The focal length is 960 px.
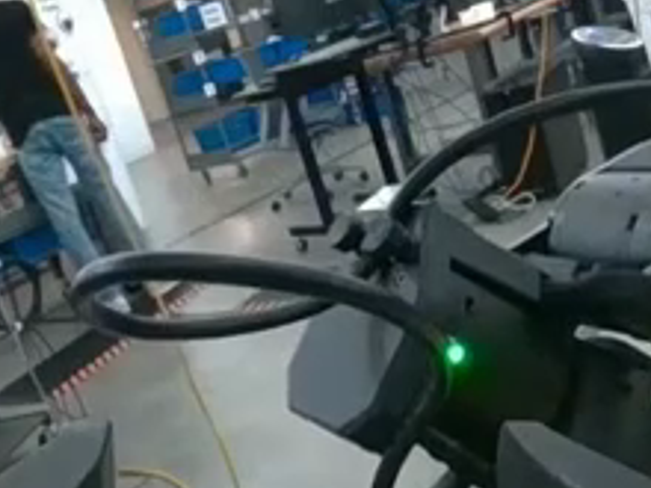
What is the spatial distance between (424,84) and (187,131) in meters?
1.457

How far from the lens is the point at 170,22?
573.2 centimetres

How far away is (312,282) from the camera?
0.274 meters

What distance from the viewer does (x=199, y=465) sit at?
292.7cm

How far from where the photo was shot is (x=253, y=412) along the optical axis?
3214 mm

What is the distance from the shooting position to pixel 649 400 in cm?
32.3

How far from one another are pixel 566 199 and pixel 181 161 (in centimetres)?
562.7

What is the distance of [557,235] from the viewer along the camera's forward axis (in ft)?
1.195

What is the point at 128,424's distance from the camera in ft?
11.148

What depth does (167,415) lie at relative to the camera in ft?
11.118

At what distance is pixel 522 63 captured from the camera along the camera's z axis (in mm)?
4807

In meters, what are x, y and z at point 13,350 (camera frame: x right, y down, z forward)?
(-1.398, 0.475, 4.142)

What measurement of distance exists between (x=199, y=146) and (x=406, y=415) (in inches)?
224.03

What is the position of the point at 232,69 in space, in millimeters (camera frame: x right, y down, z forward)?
(-573, -1036, 5752)

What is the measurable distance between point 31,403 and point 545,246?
355.2cm

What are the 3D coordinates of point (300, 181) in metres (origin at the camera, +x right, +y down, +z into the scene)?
(-0.163, -0.352, 5.565)
